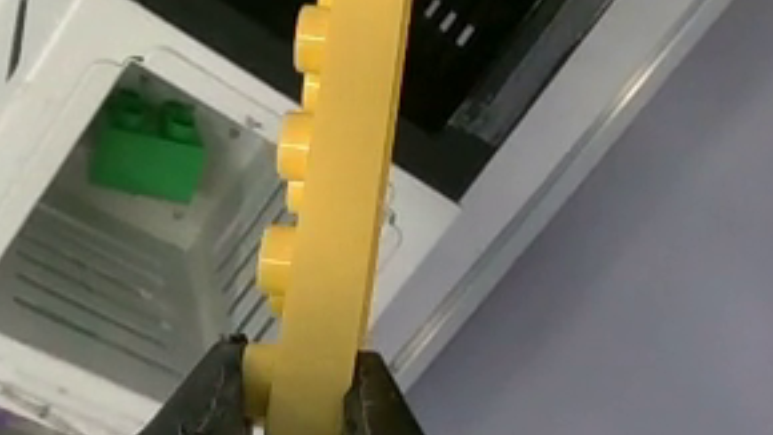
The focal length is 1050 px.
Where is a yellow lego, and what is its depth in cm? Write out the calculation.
Position in the image: (353, 36)
Endpoints: (302, 101), (394, 115)
Size in pixels = sqrt((394 - 302)**2 + (115 - 101)**2) = 93 px
True size ~ 1.2 cm
Depth = focal length * true size / size in pixels = 1050 * 1.2 / 93 = 13.5 cm
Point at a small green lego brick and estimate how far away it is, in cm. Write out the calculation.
Position in the image: (145, 156)
Endpoints: (140, 193), (158, 104)
Size in pixels = sqrt((158 - 140)**2 + (193 - 104)**2) = 91 px
True size ~ 2.9 cm
Depth = focal length * true size / size in pixels = 1050 * 2.9 / 91 = 33.5 cm
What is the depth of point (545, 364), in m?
0.423
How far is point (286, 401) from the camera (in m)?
0.130
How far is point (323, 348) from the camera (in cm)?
13.0
